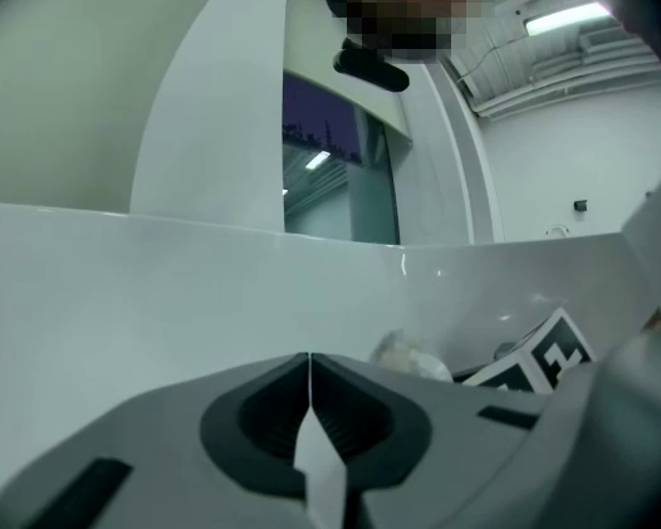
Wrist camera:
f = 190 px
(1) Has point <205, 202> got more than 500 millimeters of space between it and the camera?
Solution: no
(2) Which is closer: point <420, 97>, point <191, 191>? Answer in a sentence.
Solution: Of point <420, 97> and point <191, 191>, the lower depth value goes to point <191, 191>.
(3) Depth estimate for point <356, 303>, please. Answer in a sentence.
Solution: The range from the camera to point <356, 303> is 246 millimeters.
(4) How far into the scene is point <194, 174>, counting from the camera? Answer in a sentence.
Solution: Point <194, 174> appears at a camera distance of 197 millimeters.
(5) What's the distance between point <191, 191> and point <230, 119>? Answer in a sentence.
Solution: In the real scene, point <191, 191> and point <230, 119> are separated by 135 millimeters, point to point.
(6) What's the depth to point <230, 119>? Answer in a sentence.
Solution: In camera coordinates, point <230, 119> has a depth of 223 millimeters.
